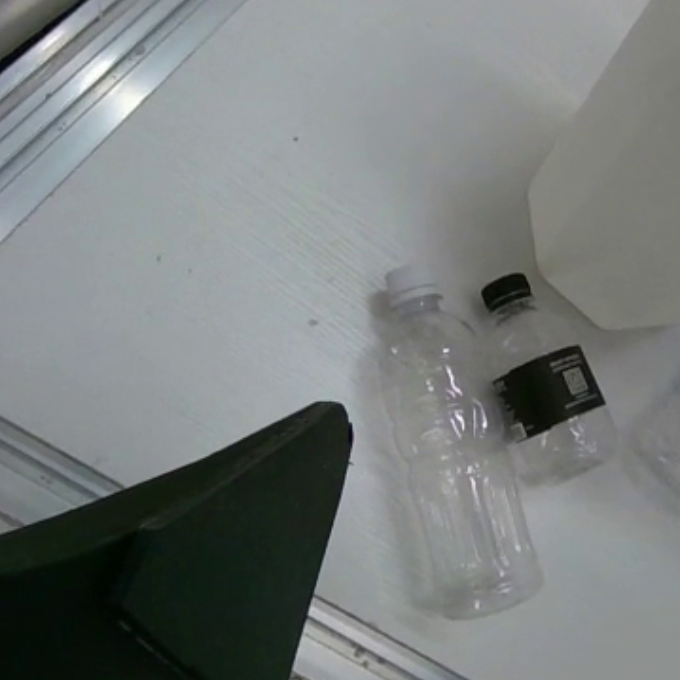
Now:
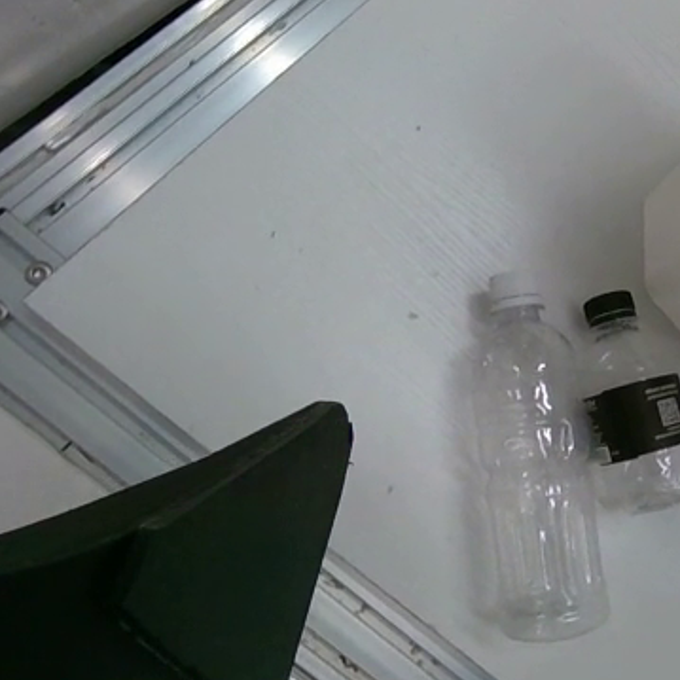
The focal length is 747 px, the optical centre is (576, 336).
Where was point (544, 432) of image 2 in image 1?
[456, 414]
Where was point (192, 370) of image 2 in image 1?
[89, 403]
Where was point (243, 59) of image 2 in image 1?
[104, 87]
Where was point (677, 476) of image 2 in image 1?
[591, 441]
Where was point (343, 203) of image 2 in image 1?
[228, 220]
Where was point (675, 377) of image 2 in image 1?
[577, 348]
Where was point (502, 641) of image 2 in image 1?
[445, 628]
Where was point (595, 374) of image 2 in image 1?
[501, 356]
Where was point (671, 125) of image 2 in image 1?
[544, 114]
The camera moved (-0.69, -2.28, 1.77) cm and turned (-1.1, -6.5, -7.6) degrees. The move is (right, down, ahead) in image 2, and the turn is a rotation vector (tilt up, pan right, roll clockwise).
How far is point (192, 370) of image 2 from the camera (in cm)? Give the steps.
Same point in image 1: (89, 403)
Lens distortion: too large to triangulate
Depth by eye ≈ 41.0 cm
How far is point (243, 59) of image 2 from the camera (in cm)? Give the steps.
Same point in image 1: (104, 87)
Lens distortion: too large to triangulate
Depth by eye ≈ 44.4 cm
